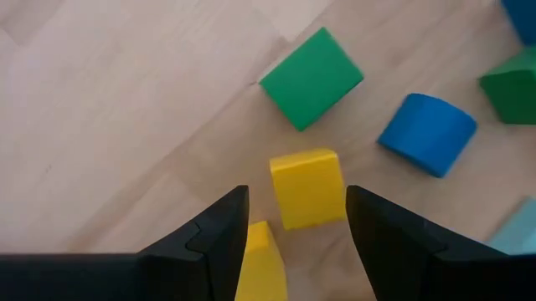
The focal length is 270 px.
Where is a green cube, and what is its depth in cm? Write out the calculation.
Position in the image: (316, 75)
Edge pixels: (279, 107), (343, 52)
Apparent size = sqrt((343 - 279)^2 + (107 - 52)^2) = 84 px
True size ≈ 3.6 cm
Depth = focal length * true size / apparent size = 270 * 3.6 / 84 = 11.6 cm
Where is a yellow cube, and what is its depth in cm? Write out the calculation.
Position in the image: (306, 171)
Edge pixels: (276, 195), (343, 181)
Apparent size = sqrt((343 - 276)^2 + (195 - 181)^2) = 68 px
True size ≈ 2.9 cm
Depth = focal length * true size / apparent size = 270 * 2.9 / 68 = 11.5 cm
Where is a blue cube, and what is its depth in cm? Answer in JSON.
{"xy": [430, 130], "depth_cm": 12.2}
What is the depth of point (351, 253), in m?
0.15
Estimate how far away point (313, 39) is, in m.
0.12
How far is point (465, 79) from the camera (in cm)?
13.9
